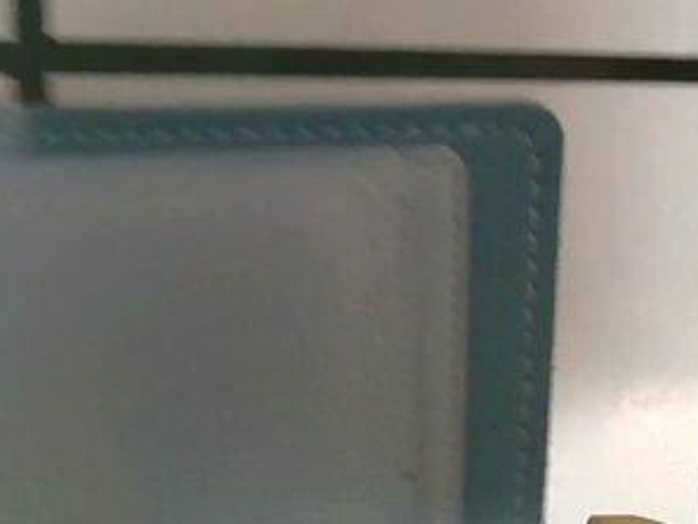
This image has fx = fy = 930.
1. Depth of the spot at pixel <619, 201> from the viewer? Tell me briefly.
I'd say 13.0 centimetres.
2. Work out how far the spot at pixel <619, 201> is from the spot at pixel <140, 116>. Tell me briefly.
approx 6.6 centimetres
3. How far into the scene is the spot at pixel <189, 274>, counting from the camera? Tell me briefly.
Depth: 11.2 centimetres.
4. Check whether the distance from the camera to the spot at pixel <199, 312> exceeds 20 centimetres.
No
5. In this picture, how far from the camera is the spot at pixel <427, 402>? Tell me briefly.
I'd estimate 12.7 centimetres.
6. Depth estimate for the spot at pixel <649, 27>, please. Tell me briefly.
About 12.4 centimetres.
7. How far is it from the spot at pixel <199, 312> over to the spot at pixel <78, 234>? Tell me briefly.
They're about 1.7 centimetres apart.
8. Say the depth of the spot at pixel <140, 116>. Tell me briefly.
Around 10.6 centimetres.
